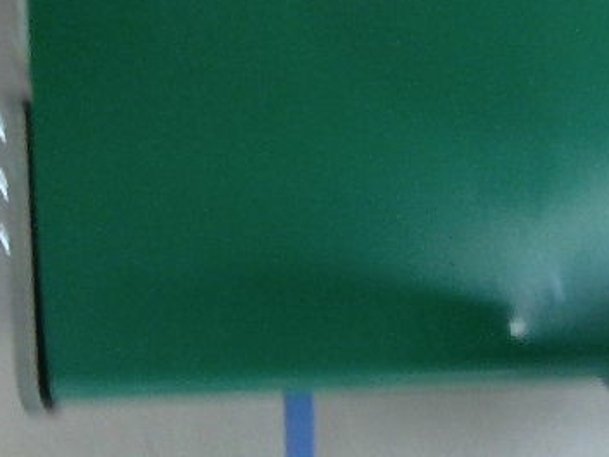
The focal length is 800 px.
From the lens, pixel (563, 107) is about 19.7cm away.
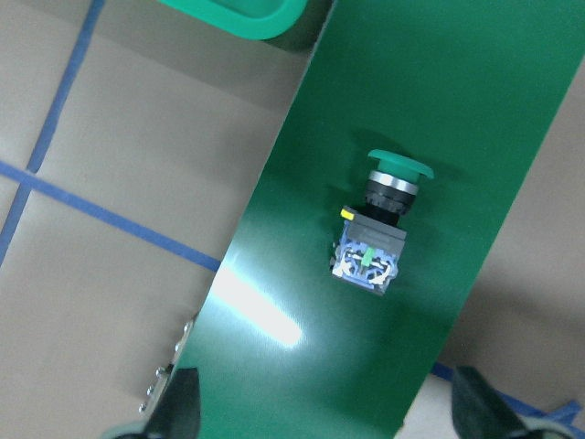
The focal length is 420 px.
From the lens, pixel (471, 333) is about 33.4cm away.
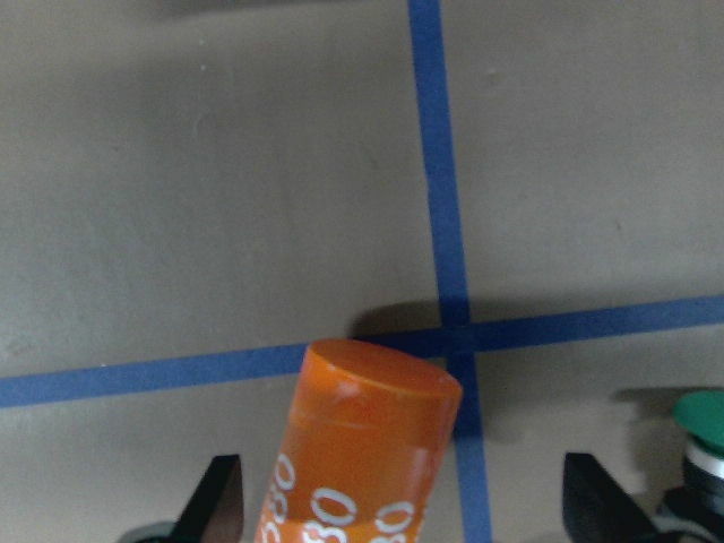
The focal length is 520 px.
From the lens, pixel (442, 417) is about 14.2cm away.
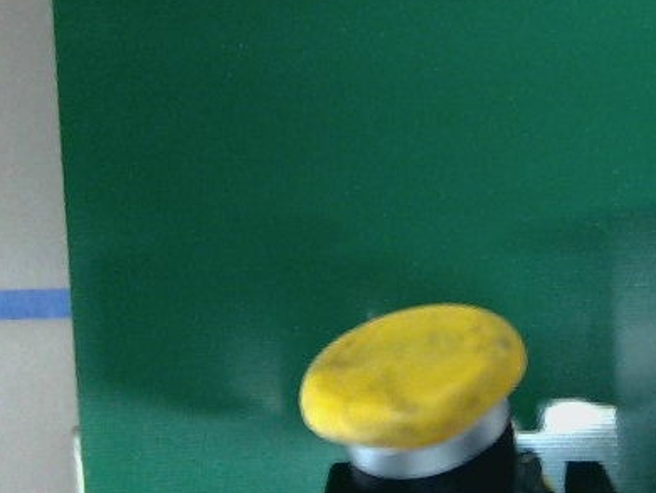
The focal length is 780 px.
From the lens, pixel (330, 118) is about 18.2cm away.
